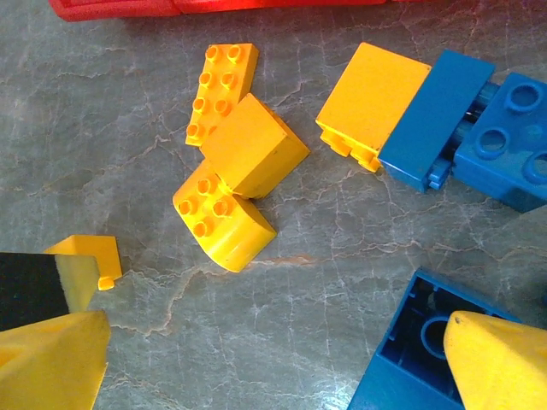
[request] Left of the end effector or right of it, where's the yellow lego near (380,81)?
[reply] right
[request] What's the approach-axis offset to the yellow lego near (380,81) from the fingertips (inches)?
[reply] 2.9 in
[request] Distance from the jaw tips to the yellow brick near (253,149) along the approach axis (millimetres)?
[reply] 82 mm
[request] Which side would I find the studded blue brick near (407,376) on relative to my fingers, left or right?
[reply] right
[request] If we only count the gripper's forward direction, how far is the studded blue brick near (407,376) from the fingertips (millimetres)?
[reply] 10 mm
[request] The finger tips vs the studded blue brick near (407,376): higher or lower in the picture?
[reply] higher
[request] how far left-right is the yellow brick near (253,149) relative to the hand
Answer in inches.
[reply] 0.4 in to the left
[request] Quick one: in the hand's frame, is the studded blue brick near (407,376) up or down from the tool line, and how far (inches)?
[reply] 1.3 in down
